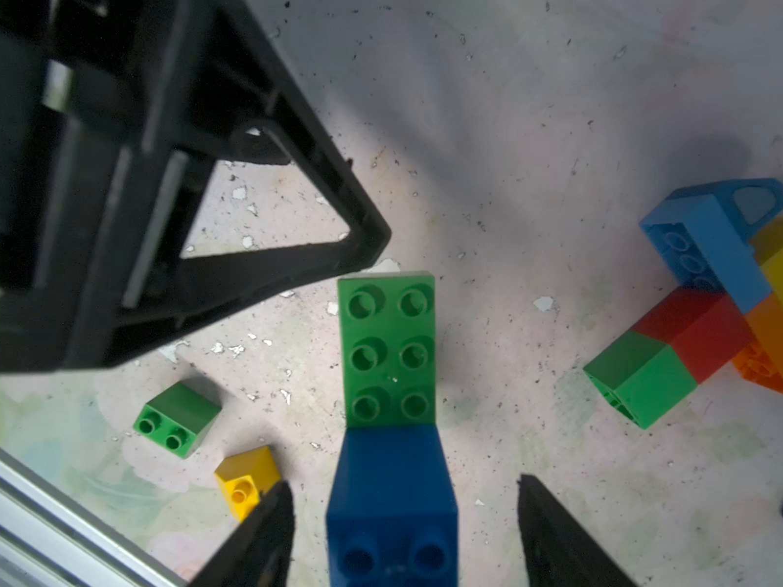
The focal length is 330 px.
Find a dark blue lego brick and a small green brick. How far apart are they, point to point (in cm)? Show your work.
Dark blue lego brick: at (391, 508), depth ≈ 8.0 cm
Small green brick: at (388, 302), depth ≈ 10.7 cm
Gap across the image ≈ 4.6 cm
Depth gap = 10.7 - 8.0 = 2.7 cm
Distance = sqrt(gap across the image^2 + depth gap^2) = sqrt(4.6^2 + 2.7^2) = 5.3 cm
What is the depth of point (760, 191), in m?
0.171
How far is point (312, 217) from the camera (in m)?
0.197
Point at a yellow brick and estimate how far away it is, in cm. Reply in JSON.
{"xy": [247, 475], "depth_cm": 19.4}
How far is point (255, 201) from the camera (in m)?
0.194
